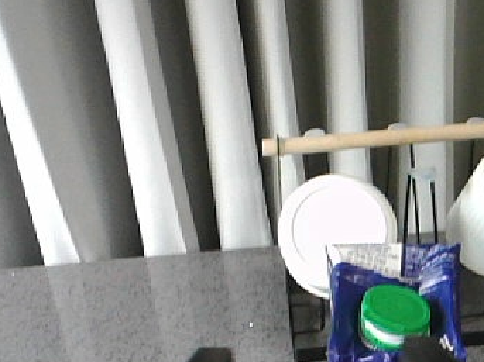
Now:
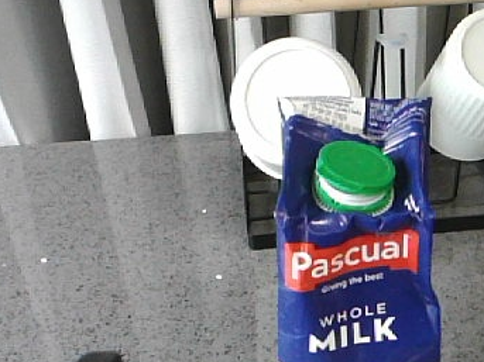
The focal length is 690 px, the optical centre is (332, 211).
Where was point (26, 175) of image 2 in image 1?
[87, 291]
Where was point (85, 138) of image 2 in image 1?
[139, 254]
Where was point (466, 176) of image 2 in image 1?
out of view
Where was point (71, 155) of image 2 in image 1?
[127, 271]
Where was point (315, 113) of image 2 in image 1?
[358, 259]
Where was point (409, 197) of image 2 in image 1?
[444, 337]
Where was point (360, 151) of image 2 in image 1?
[399, 295]
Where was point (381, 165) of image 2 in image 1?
[418, 308]
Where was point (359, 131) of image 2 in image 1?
[397, 275]
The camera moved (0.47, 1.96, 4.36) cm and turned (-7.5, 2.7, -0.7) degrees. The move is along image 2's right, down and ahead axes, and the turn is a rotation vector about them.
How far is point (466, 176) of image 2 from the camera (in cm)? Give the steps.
Match in image 1: out of view, so can't triangulate
Depth: about 60.4 cm
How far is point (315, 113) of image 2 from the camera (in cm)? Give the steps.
Match in image 1: (358, 259)
Lens distortion: small
Corrected for the turn = (358, 259) rotated by (7.5, -2.7, 0.7) degrees = (325, 169)
Shift in y = 169 - 113 = 56 px
Pixels from centre = 169 - 211 = -42 px
Depth = (focal length * move down - pixels from centre * move ahead) / shift = (690 * 1.96 - (-42) * 4.36) / 56 = (1352.4 - (-183.12)) / 56 = 1535.52 / 56 = 27.4 cm
